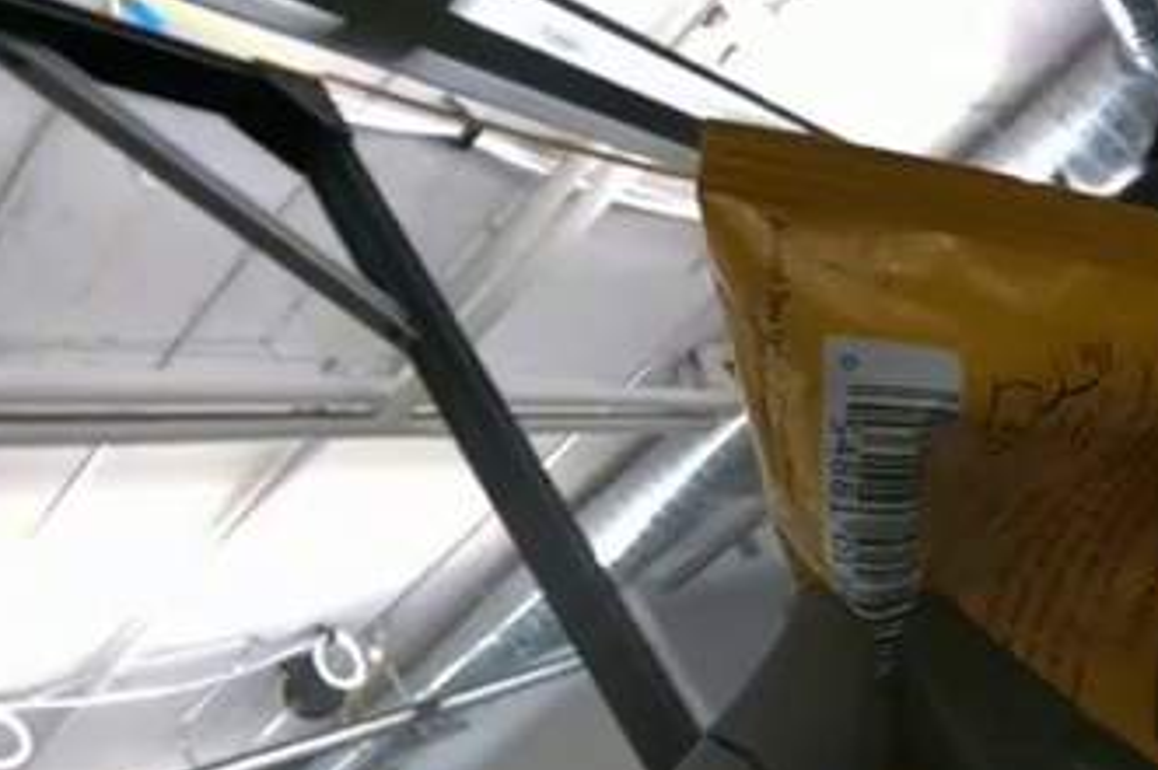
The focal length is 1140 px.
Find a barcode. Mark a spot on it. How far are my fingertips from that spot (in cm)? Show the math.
Where the fingertips would meet: pixel (864, 640), depth: about 10.9 cm
Barcode: pixel (876, 568), depth: about 10.3 cm
Forward = object depth - fingertip depth = 10.3 - 10.9 = -0.6 cm
Right of the fingertips: about 0.1 cm
Down from the fingertips: about -0.8 cm
Straight-line distance = sqrt(forward^2 + right^2 + down^2) = sqrt((-0.6)^2 + 0.1^2 + (-0.8)^2) = 1.0 cm
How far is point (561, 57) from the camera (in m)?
1.824
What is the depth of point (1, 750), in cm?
341.4
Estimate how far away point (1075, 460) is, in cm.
11.3
